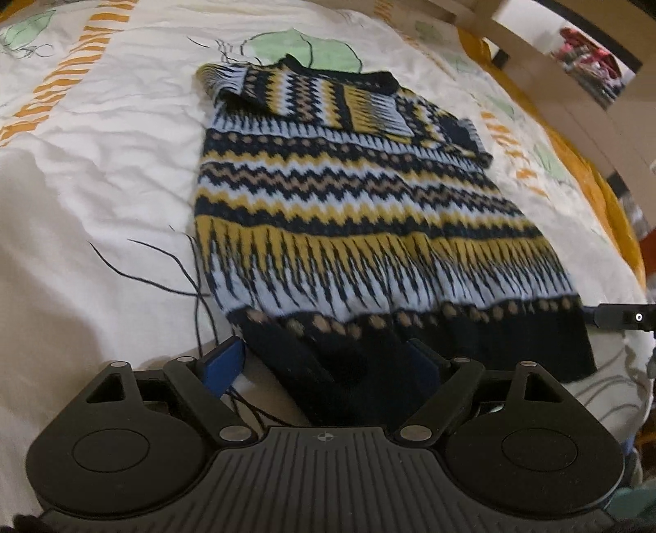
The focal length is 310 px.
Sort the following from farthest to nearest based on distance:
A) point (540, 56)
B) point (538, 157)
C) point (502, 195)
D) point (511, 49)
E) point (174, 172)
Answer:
1. point (511, 49)
2. point (540, 56)
3. point (538, 157)
4. point (502, 195)
5. point (174, 172)

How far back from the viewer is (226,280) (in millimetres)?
175

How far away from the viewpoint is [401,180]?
1.027ft

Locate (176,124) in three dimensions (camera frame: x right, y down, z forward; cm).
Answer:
(-15.8, -16.0, 27.1)

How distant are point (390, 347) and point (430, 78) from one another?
63.7 cm

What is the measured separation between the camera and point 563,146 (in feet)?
2.21

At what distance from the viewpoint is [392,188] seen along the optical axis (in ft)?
0.99

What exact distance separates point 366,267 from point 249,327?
0.12 metres

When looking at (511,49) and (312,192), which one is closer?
(312,192)

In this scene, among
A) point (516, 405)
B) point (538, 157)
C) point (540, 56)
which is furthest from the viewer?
point (540, 56)

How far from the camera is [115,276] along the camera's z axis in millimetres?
143

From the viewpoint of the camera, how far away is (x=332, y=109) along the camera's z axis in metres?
0.35

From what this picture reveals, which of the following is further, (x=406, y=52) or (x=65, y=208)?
(x=406, y=52)

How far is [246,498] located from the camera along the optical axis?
42 millimetres

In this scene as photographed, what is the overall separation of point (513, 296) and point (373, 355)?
15.9cm

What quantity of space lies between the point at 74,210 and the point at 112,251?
0.178 ft

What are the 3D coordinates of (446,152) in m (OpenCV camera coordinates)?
(0.173, -0.173, 0.386)

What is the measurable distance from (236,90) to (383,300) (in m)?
0.28

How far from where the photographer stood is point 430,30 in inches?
35.28

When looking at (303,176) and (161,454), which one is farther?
(303,176)

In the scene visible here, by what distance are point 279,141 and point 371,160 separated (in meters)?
0.10

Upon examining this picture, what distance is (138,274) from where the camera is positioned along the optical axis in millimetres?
151

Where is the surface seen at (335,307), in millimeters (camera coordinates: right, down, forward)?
(8, 22, 204)
